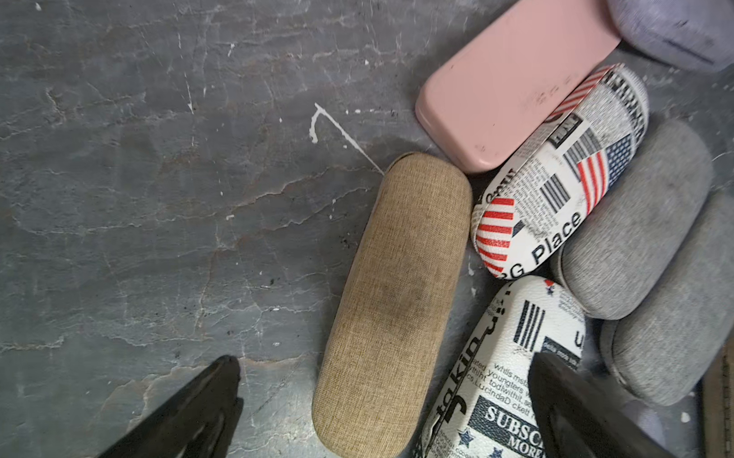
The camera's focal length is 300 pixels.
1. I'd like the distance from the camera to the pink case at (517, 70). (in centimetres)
The pink case at (517, 70) sits 18.8 centimeters from the camera.
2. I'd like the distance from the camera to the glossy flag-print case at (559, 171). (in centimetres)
The glossy flag-print case at (559, 171) sits 17.6 centimeters from the camera.
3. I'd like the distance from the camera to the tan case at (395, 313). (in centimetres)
The tan case at (395, 313) sits 16.6 centimeters from the camera.
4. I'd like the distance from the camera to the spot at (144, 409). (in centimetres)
The spot at (144, 409) sits 18.1 centimeters from the camera.
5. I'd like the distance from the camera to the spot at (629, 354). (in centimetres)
The spot at (629, 354) sits 18.6 centimeters from the camera.
